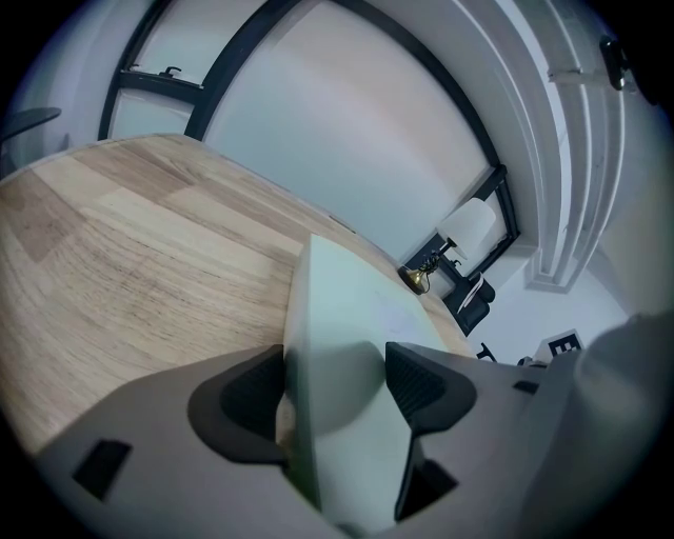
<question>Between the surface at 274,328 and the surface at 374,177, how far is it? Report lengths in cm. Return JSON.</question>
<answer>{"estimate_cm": 91.2}</answer>
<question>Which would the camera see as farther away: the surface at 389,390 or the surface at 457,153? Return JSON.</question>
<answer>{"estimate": "surface at 457,153"}</answer>
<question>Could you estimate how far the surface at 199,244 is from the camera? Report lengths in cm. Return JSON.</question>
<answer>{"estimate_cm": 14.2}</answer>
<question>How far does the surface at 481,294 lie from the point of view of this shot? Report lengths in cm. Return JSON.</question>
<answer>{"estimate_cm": 114.3}</answer>
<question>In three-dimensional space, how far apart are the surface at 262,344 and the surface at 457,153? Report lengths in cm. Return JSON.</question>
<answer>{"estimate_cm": 128.3}</answer>
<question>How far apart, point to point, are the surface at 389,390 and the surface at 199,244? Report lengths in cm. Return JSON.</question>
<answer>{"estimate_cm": 21.9}</answer>
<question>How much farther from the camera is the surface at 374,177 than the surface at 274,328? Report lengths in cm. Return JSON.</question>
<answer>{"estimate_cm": 66.2}</answer>
